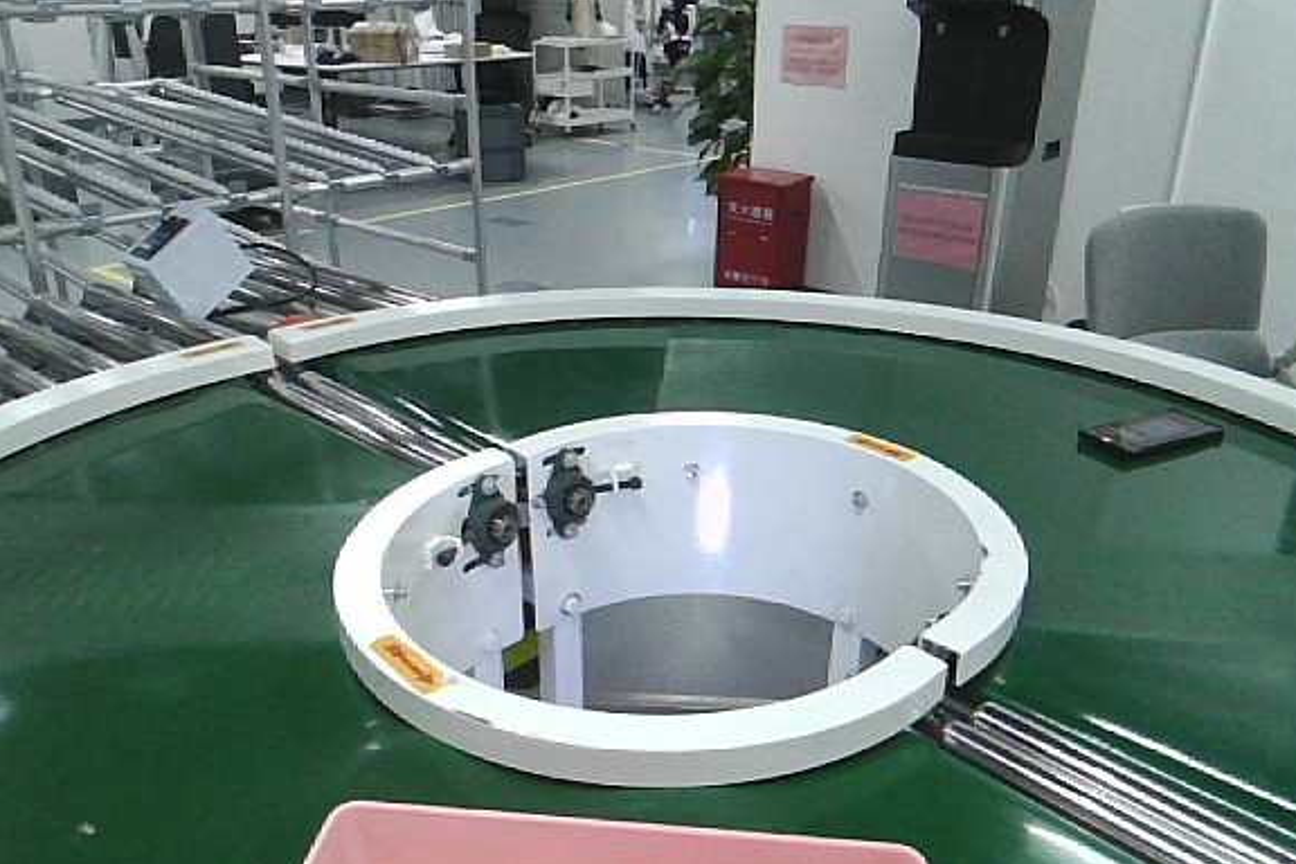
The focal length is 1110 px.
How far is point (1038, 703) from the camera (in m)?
0.881
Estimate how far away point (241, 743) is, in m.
0.837
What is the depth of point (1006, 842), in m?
0.739
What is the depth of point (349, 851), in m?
0.616
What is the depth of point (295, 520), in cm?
115.2
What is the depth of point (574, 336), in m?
1.736
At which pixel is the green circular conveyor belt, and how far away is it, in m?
(147, 709), 0.869 m
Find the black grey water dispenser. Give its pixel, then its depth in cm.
(973, 217), 331.2 cm
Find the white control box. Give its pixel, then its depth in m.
(192, 262), 1.906 m
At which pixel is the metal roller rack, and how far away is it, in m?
(273, 142), 2.395 m
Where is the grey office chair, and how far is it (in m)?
(1186, 280), 2.218 m
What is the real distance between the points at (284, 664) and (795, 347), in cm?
107.7
